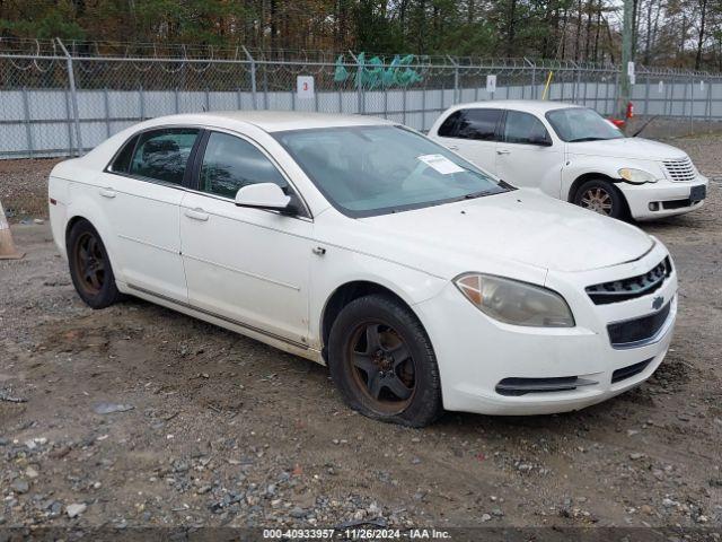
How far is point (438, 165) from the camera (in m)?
5.09
